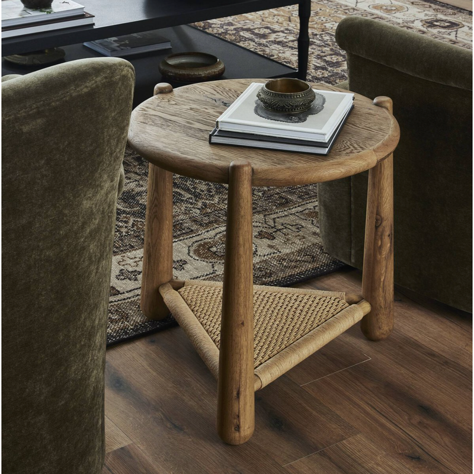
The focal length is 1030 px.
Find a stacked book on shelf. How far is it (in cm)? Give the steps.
Location: (284, 125)
Opposite edges: (213, 130), (346, 118)
Span in the image = √((346 − 213)² + (130 − 118)²) = 134 px
Actual span ≈ 26.1 cm
Distance from the camera = focal length × actual span ÷ span in the image = 1030 × 26.1 ÷ 134 = 200.6 cm
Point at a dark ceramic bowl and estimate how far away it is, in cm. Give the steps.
Location: (191, 67)
Opposite edges: (158, 67), (225, 67)
Span in the image = 225 − 158 = 67 px
Actual span ≈ 22.4 cm
Distance from the camera = focal length × actual span ÷ span in the image = 1030 × 22.4 ÷ 67 = 344.4 cm
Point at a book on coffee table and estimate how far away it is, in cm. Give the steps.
Location: (275, 141)
Opposite edges: (209, 140), (333, 141)
Span in the image = √((333 − 209)² + (141 − 140)²) = 124 px
Actual span ≈ 24.0 cm
Distance from the camera = focal length × actual span ÷ span in the image = 1030 × 24.0 ÷ 124 = 199.4 cm
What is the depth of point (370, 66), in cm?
230.9
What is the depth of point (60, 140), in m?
1.540
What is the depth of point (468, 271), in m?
2.343
